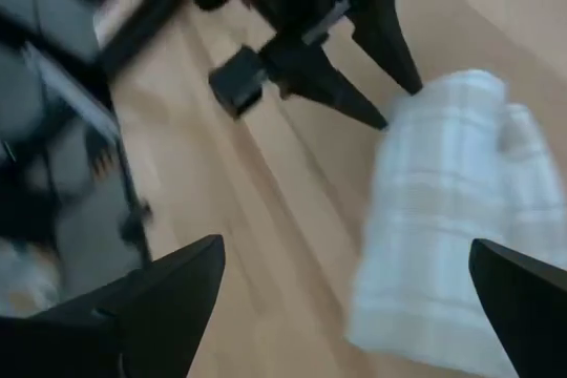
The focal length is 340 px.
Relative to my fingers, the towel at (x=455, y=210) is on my right.
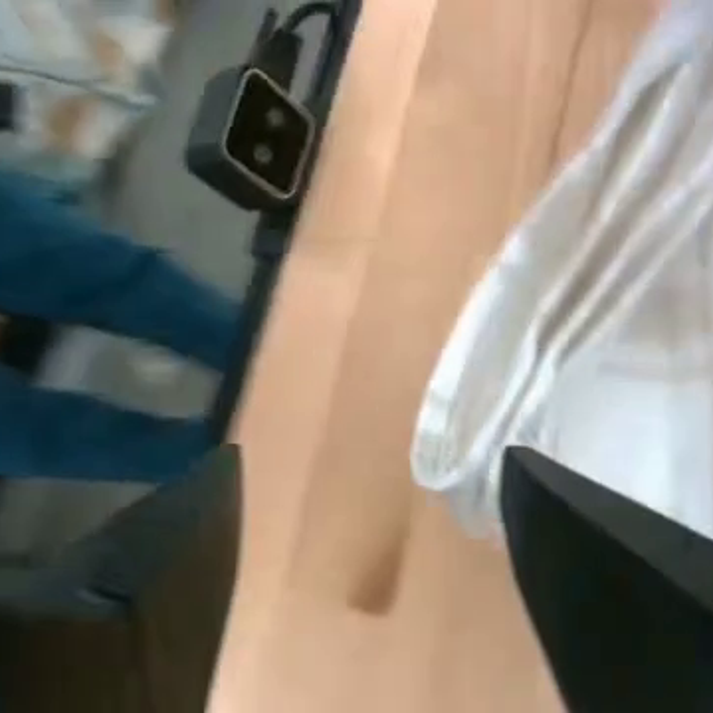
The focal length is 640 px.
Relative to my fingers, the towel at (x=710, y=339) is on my right.
